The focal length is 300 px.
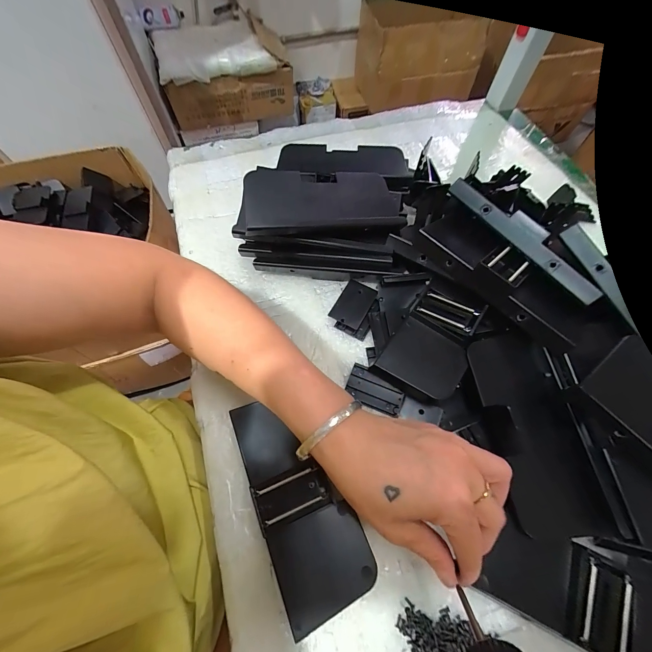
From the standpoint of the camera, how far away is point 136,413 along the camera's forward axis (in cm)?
28.3

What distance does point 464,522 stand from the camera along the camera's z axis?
0.163 meters

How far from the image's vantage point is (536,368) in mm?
278

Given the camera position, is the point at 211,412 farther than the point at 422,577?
Yes

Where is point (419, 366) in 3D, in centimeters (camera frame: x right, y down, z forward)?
(8.5, 3.7, 27.4)

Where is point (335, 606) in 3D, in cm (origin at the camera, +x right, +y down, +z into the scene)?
(0.6, 20.0, 21.5)

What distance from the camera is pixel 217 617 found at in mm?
286

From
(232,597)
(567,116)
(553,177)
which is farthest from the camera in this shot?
(567,116)

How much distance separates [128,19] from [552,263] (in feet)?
5.169

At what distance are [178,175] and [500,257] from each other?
438mm

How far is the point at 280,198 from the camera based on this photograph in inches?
12.38

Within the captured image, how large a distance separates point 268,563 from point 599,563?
0.245 m

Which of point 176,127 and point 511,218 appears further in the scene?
point 176,127

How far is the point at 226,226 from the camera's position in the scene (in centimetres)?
38.4

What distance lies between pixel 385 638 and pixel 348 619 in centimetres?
2.9

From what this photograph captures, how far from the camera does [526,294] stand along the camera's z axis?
0.269m

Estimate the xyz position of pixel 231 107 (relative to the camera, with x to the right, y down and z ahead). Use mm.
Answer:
(-409, -941, 1297)

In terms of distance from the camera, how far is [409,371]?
273 millimetres

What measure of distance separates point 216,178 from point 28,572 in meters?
0.441

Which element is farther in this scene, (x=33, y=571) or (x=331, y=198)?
(x=331, y=198)

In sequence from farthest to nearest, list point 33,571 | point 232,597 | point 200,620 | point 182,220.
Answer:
1. point 182,220
2. point 200,620
3. point 232,597
4. point 33,571

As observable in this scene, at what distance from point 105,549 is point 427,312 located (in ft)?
0.933

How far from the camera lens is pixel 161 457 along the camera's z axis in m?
0.287
